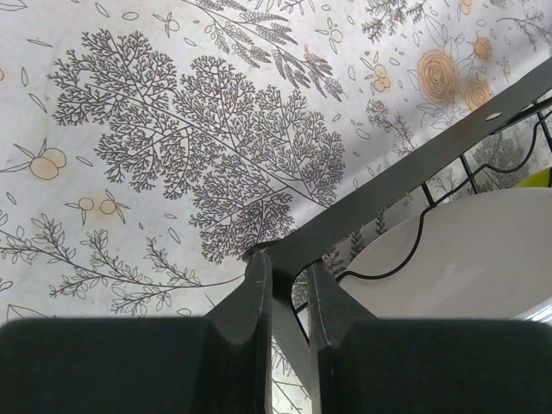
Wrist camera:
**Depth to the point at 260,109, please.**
0.209 metres.

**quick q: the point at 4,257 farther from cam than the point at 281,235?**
No.

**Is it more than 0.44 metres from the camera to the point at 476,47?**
No.

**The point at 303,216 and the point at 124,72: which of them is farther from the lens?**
The point at 303,216.

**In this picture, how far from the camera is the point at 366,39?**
0.236 metres.

